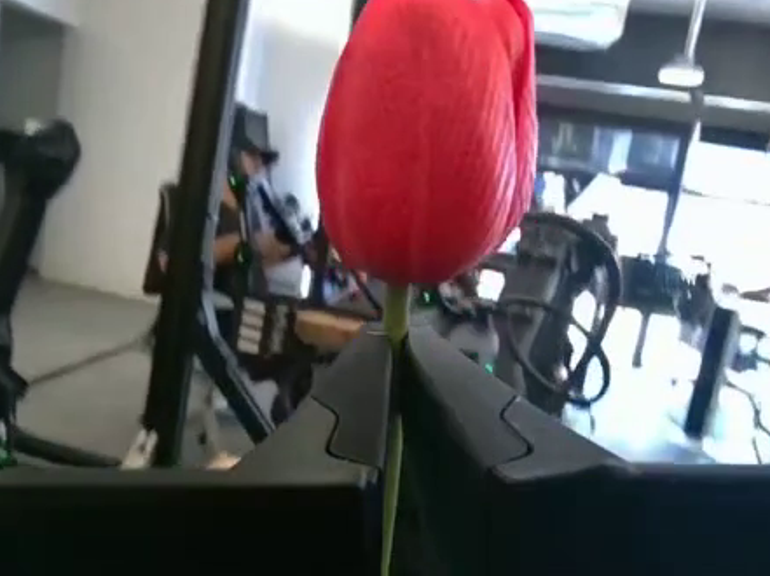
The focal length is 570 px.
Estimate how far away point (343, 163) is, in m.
0.10
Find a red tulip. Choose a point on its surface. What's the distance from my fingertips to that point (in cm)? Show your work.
Where the fingertips would meet: pixel (406, 352), depth ≈ 10.9 cm
Red tulip: pixel (428, 140), depth ≈ 9.1 cm
Ahead = object depth - fingertip depth = 9.1 - 10.9 = -1.8 cm
Right of the fingertips ≈ 0.2 cm
Down from the fingertips ≈ -3.7 cm
Total distance = √(ahead² + right² + down²) = √((-1.8)² + 0.2² + (-3.7)²) = 4.1 cm
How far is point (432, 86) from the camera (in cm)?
8.9
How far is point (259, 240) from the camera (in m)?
1.88
